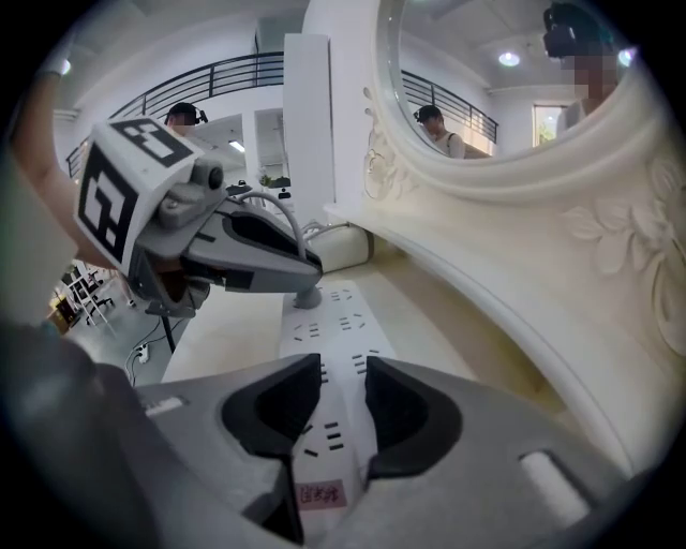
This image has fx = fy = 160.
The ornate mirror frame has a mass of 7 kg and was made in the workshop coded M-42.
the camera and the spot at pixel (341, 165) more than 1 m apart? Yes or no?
No.
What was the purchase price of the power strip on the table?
The photo cannot tell.
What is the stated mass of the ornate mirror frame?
7 kg.
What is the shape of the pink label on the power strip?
Rectangular.
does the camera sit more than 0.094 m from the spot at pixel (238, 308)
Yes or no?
Yes.
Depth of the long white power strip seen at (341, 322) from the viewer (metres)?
About 0.148 m.
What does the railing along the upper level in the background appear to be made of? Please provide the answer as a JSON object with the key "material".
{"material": "metal"}
